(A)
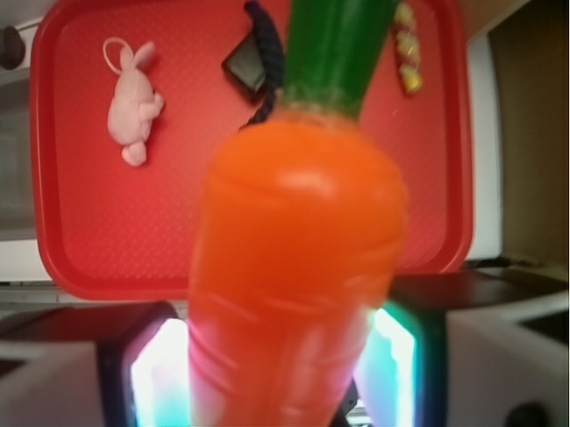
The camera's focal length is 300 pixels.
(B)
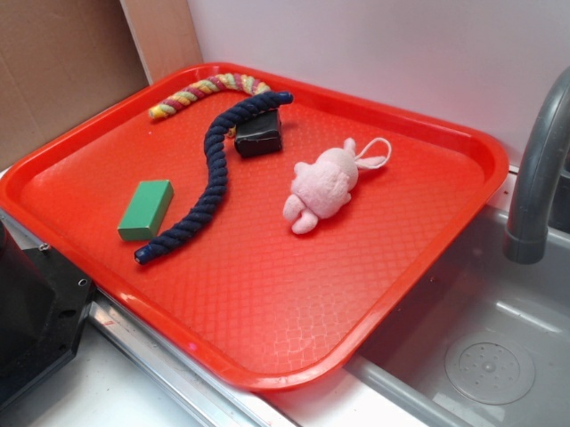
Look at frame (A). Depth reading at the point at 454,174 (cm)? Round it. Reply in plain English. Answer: It's about 27 cm away.
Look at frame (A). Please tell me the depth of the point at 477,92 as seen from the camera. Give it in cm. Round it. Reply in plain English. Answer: Approximately 27 cm.
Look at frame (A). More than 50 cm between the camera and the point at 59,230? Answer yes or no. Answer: no
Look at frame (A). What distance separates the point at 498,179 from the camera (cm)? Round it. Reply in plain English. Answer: It's about 28 cm away.
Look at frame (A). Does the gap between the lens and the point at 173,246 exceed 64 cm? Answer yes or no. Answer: no
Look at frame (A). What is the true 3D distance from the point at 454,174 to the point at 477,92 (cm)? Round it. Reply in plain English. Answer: That's roughly 8 cm.
